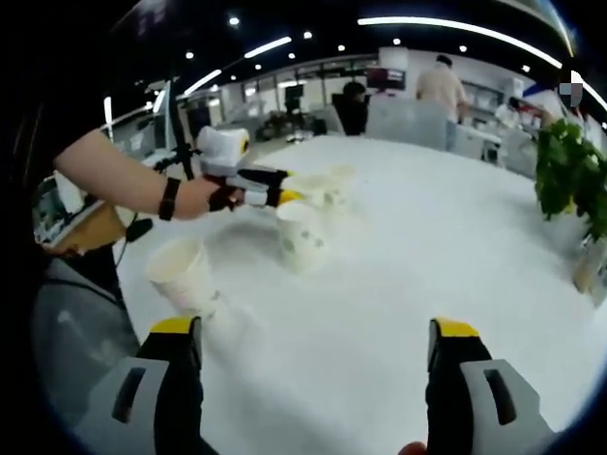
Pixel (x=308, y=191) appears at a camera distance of 12.3 inches.
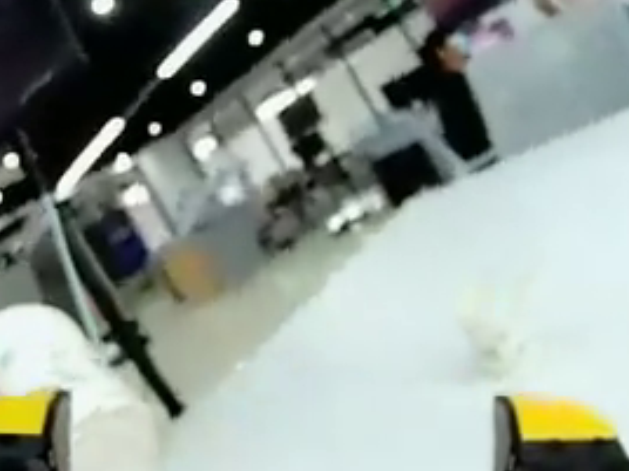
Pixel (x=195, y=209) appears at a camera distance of 223.6 inches.
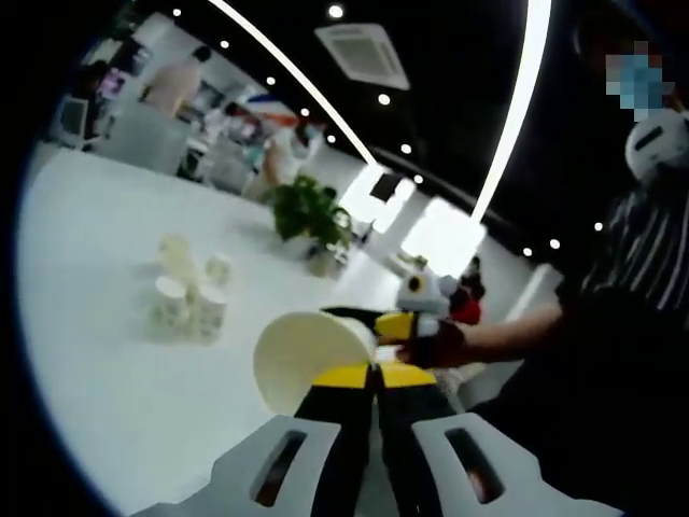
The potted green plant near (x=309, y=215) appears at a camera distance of 31.0 inches.
